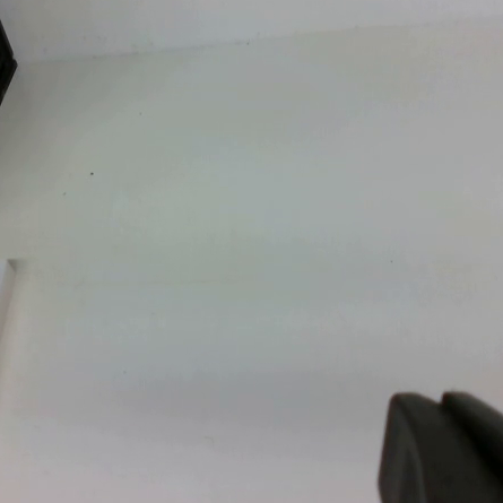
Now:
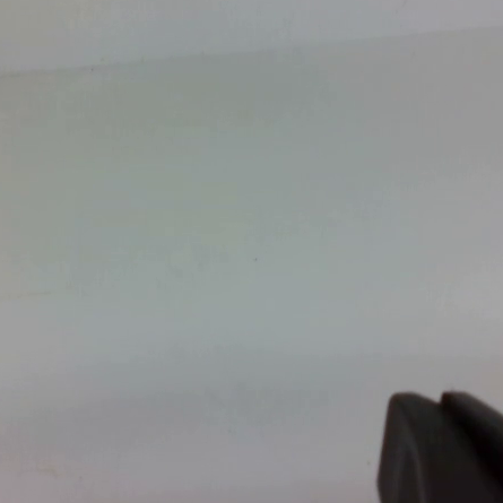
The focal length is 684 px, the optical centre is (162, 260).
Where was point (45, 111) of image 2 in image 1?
[204, 92]
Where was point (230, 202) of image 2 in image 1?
[373, 201]
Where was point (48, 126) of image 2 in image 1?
[206, 108]
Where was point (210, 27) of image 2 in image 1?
[368, 4]
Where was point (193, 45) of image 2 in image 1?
[349, 21]
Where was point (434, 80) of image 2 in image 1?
out of view
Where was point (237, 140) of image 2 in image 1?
[386, 132]
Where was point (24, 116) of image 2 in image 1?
[185, 98]
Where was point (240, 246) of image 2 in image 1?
[380, 248]
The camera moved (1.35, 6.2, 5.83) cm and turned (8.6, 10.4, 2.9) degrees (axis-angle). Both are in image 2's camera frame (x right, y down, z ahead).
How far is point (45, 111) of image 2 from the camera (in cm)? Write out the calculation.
Same point in image 1: (204, 92)
Lens distortion: small
Corrected for the turn = (204, 92) rotated by (-8.6, -10.4, -2.9) degrees = (74, 199)
Shift in y = 199 - 111 = 88 px
Pixels from centre = 199 - 260 = -61 px
Depth = (focal length * move down - pixels from centre * move ahead) / shift = (684 * 6.2 - (-61) * 5.83) / 88 = (4240.8 - (-355.63)) / 88 = 4596.43 / 88 = 52.2 cm
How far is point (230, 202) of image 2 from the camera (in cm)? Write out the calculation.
Same point in image 1: (373, 201)
Lens distortion: small
Corrected for the turn = (373, 201) rotated by (-8.6, -10.4, -2.9) degrees = (242, 297)
Shift in y = 297 - 202 = 95 px
Pixels from centre = 297 - 260 = 37 px
Depth = (focal length * move down - pixels from centre * move ahead) / shift = (684 * 6.2 - 37 * 5.83) / 95 = (4240.8 - 215.71) / 95 = 4025.09 / 95 = 42.4 cm
